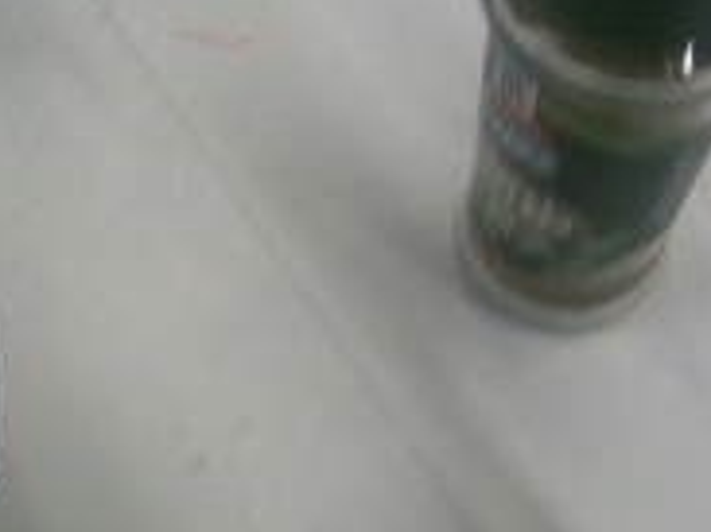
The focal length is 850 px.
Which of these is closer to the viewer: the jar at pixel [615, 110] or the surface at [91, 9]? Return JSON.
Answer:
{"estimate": "jar at pixel [615, 110]"}
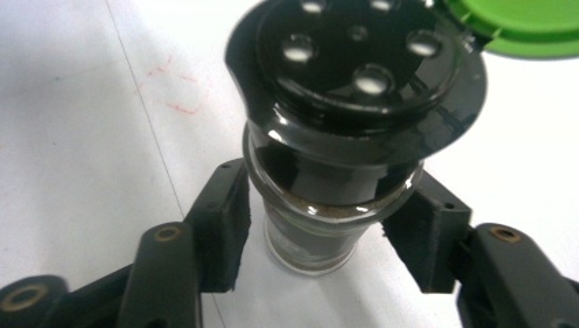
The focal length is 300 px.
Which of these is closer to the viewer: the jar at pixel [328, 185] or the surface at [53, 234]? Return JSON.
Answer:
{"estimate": "jar at pixel [328, 185]"}
